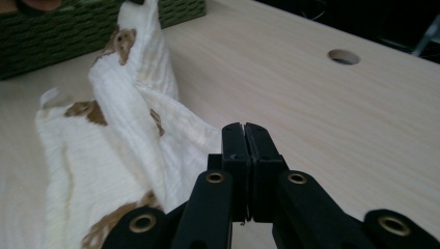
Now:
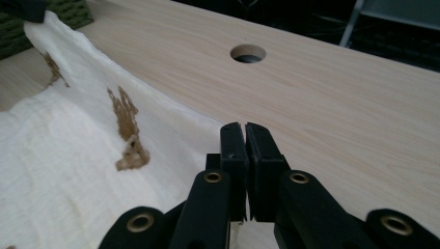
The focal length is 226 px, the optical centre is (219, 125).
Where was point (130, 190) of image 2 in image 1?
hidden
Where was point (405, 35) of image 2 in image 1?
out of view
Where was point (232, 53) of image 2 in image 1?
[329, 55]
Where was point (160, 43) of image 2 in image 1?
[265, 38]
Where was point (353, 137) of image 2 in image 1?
out of view
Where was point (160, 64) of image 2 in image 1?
[268, 55]
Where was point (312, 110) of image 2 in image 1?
[406, 108]
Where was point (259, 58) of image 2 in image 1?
[351, 63]
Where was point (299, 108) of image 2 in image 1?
[393, 104]
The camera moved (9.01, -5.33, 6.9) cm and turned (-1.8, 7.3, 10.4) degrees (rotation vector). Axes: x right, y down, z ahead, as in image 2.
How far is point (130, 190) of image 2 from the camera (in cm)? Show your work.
Same point in image 1: hidden, so can't triangulate
Depth by eye ≈ 18.7 cm
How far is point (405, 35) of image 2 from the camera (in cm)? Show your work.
Same point in image 1: out of view, so can't triangulate
Depth by eye ≈ 147.1 cm
